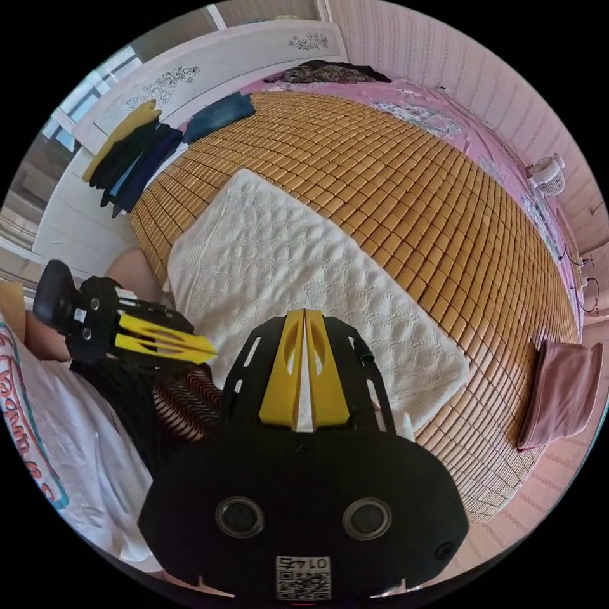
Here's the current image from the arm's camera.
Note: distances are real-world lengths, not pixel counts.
the spot at pixel 268,383 ↔ the spot at pixel 358,415 distance - 0.04 m
camera range to the spot at pixel 251,385 - 0.07 m
depth at the spot at pixel 268,383 - 0.07 m
estimated depth of the spot at pixel 248,423 - 0.06 m
